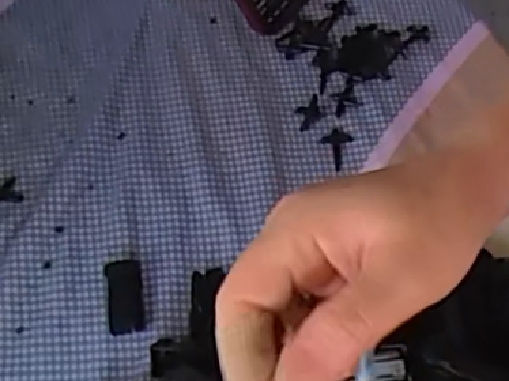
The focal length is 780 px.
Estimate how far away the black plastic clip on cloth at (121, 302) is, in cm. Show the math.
Opposite edges: (121, 259), (127, 334)
Actual span ≈ 4.6 cm
Span in pixels = √((127 − 121)² + (334 − 259)²) = 75 px
Distance from the camera = focal length × actual span / span in pixels = 780 × 4.6 / 75 = 47.8 cm
